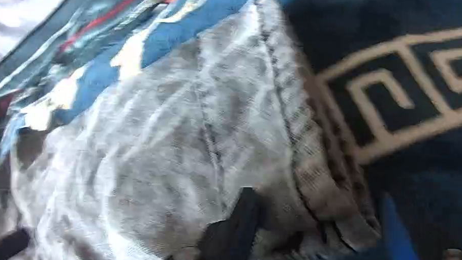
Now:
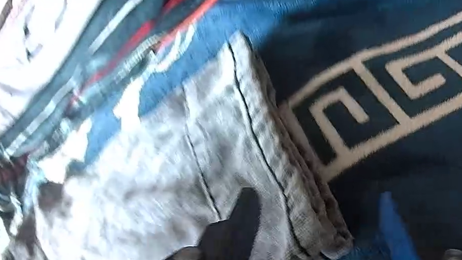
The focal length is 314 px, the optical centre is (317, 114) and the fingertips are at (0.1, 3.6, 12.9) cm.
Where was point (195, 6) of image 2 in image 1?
out of view
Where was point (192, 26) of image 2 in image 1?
out of view
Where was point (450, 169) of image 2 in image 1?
out of view
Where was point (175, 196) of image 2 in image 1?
[174, 150]
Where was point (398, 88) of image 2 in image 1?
[441, 79]
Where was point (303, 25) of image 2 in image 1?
out of view
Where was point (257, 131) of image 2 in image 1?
[282, 86]
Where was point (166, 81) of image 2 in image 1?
[177, 32]
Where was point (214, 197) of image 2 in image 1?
[219, 153]
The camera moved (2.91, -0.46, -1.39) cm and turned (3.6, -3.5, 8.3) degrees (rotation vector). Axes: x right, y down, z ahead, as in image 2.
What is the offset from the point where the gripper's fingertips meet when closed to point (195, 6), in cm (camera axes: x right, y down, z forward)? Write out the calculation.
Match in image 1: out of view, so can't triangulate
Depth by eye ≈ 30.6 cm
Right of the camera ≈ -13.1 cm
Down from the camera ≈ -11.6 cm
From the fingertips = (right, down, depth) - fingertips = (-13.1, -11.6, 30.6) - (0.1, 3.6, 12.9) = (-13.2, -15.2, 17.7) cm
Between the fingers? no
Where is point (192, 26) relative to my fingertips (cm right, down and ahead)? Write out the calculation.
Match in image 1: out of view, so can't triangulate
Depth by eye ≈ 29.0 cm
Right of the camera ≈ -12.6 cm
Down from the camera ≈ -8.8 cm
From the fingertips = (right, down, depth) - fingertips = (-12.6, -8.8, 29.0) - (0.1, 3.6, 12.9) = (-12.7, -12.4, 16.1) cm
Between the fingers? no
